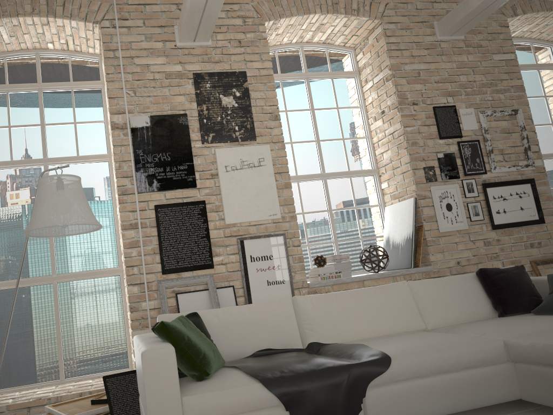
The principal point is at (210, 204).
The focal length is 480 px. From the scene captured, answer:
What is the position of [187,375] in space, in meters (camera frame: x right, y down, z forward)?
(-0.14, 1.01, 2.84)

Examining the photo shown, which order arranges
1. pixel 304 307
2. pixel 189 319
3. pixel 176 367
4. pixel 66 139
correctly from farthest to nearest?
pixel 66 139, pixel 304 307, pixel 189 319, pixel 176 367

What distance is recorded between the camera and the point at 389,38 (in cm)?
561

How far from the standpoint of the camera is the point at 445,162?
5421 millimetres

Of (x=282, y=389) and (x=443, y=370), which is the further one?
(x=443, y=370)

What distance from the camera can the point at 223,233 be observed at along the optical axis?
15.7 ft

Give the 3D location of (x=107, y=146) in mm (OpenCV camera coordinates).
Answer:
(-1152, -656, 5418)

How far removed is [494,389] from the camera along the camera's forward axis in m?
2.73

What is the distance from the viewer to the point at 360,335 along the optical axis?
3409 millimetres

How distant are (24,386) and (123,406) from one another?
1781mm

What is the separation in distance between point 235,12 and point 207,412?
14.0 ft

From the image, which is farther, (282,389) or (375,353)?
(375,353)

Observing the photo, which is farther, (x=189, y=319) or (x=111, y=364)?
(x=111, y=364)

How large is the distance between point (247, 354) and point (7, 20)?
13.1ft

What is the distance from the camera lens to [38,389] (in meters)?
4.69

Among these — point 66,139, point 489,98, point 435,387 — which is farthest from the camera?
point 489,98

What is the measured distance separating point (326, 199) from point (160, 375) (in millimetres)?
3900

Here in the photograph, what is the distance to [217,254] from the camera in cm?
474

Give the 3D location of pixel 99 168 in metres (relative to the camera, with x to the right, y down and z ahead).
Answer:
(-1.23, -0.40, 5.37)

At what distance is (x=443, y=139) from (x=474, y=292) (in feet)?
7.82

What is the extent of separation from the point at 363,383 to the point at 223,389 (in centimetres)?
77

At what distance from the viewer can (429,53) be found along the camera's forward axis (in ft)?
18.7

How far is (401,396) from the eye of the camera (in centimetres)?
262
